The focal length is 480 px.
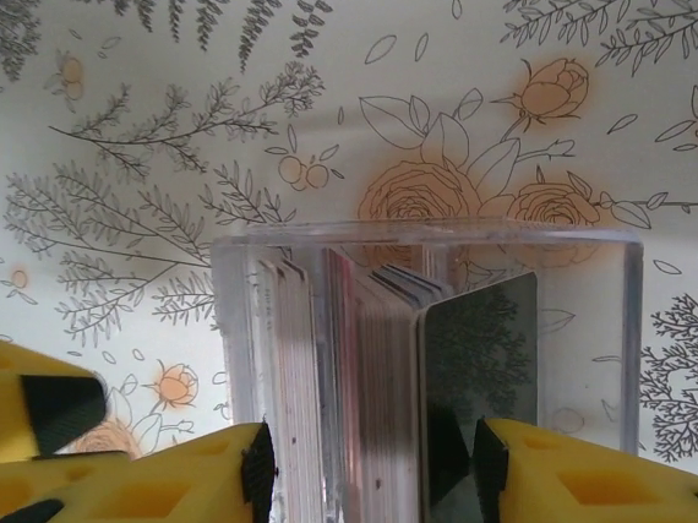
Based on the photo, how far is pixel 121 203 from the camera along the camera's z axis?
19.5 cm

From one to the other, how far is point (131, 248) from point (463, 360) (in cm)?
14.8

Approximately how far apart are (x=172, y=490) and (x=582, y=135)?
0.14 meters

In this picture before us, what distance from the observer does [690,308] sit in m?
0.13

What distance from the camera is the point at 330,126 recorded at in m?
0.16

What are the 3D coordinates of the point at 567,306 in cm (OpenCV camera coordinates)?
(6.7, 1.4, 14.4)

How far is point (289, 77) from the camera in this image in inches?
6.53

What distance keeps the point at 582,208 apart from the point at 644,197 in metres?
0.02

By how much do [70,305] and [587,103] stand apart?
0.21 meters

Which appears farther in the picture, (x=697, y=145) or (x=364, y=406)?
(x=697, y=145)

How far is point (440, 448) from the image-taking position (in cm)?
10.1

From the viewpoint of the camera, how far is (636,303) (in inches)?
5.41

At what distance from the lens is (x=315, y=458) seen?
0.12 meters

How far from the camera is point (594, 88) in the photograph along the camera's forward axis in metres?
0.14

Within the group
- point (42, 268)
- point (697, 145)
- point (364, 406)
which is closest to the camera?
point (364, 406)

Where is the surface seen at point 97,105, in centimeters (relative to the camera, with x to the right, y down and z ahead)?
(-10.1, -6.2, 19.4)

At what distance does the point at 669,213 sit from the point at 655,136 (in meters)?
0.02

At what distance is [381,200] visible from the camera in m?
0.16

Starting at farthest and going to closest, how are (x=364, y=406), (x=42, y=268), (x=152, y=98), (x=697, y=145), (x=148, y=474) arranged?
(x=42, y=268) → (x=152, y=98) → (x=697, y=145) → (x=364, y=406) → (x=148, y=474)

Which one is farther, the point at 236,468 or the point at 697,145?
the point at 697,145

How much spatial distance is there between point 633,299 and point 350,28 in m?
0.12

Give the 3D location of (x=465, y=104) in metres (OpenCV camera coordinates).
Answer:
(0.037, -0.049, 0.148)

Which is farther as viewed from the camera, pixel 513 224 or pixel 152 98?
pixel 152 98
